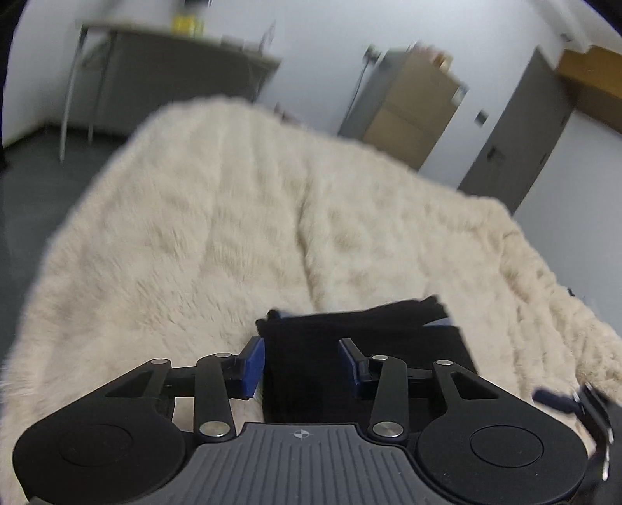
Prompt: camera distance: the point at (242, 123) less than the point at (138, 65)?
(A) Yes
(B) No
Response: (A) Yes

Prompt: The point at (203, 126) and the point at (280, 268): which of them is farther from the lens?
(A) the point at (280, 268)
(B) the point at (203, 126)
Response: (B) the point at (203, 126)

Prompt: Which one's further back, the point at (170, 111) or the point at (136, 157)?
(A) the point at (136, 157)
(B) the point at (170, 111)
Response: (B) the point at (170, 111)

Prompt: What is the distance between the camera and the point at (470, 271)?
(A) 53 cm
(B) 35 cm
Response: (A) 53 cm

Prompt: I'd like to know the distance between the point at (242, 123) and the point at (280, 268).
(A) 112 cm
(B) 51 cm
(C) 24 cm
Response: (B) 51 cm

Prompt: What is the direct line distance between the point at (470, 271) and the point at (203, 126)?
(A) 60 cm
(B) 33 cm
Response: (A) 60 cm

